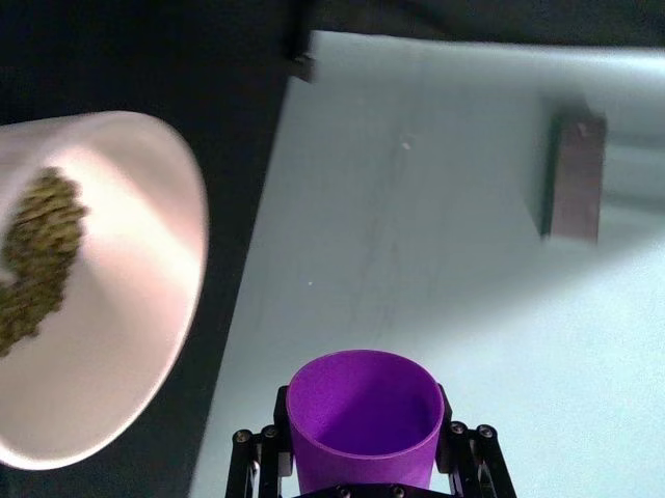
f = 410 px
Could you check which is nearer to the camera, point 115,299 or the cup at 364,420? -> cup at 364,420
farther from camera: point 154,383 or point 414,348? -> point 414,348
Note to self: check how much farther point 479,352 is from the camera than point 137,116. (Unit: cm) Roughly is fine. -> 62
Find the distance between point 629,367 and the camera. (Unit: cm) Roughly is fine. -> 75
what is distance of point 348,362 to the camera
(Unit: cm) Roughly is fine. -> 15
